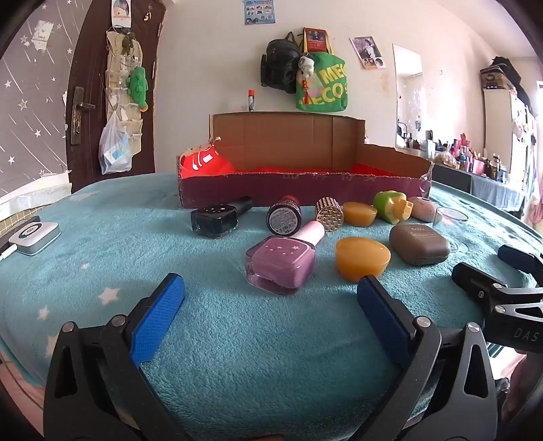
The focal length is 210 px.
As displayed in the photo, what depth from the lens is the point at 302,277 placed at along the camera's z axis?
112mm

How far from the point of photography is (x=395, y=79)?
108.7 cm

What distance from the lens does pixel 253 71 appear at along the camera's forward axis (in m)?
1.100

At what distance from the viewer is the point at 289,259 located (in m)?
0.110

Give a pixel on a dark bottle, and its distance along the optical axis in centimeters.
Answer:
(284,217), 17.6 centimeters

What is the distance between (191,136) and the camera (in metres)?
1.253

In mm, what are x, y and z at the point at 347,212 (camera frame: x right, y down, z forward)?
(76, -4, 196)

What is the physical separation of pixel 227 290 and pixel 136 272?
6.5cm

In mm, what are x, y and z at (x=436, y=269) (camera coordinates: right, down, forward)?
(127, 40, 118)

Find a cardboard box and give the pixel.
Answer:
(299, 196)

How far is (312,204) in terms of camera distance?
0.250 metres

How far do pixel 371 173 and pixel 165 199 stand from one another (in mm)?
398

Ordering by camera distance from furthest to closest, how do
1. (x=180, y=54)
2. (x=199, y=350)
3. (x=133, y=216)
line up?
1. (x=180, y=54)
2. (x=133, y=216)
3. (x=199, y=350)

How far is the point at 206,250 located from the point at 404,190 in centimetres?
26.1

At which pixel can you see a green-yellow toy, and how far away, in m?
(391, 205), 0.193 m

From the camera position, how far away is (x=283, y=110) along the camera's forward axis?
1.201 meters

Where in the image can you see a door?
(101,84)

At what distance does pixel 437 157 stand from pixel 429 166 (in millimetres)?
1331

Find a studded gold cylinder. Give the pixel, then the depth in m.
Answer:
(328,213), 0.181 m

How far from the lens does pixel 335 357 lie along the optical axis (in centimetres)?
6.9

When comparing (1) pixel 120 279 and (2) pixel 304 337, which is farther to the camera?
(1) pixel 120 279

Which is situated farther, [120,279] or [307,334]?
[120,279]

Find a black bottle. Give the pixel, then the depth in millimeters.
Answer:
[215,218], 165 millimeters
